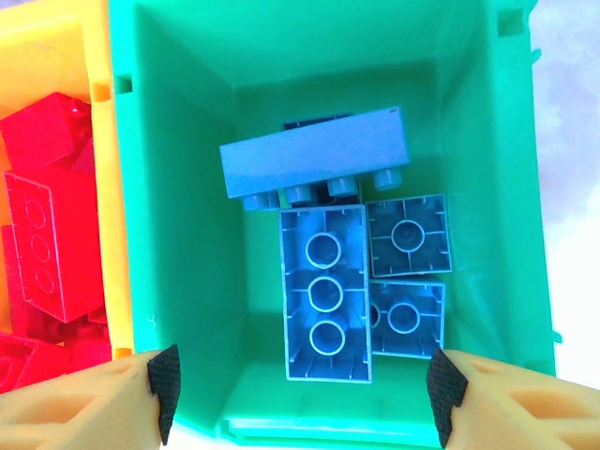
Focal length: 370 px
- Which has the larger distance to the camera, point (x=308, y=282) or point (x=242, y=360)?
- point (x=242, y=360)
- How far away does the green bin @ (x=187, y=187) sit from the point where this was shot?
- approximately 144 mm
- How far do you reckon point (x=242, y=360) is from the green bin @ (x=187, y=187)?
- approximately 91 mm
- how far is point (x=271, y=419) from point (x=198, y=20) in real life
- approximately 151 mm
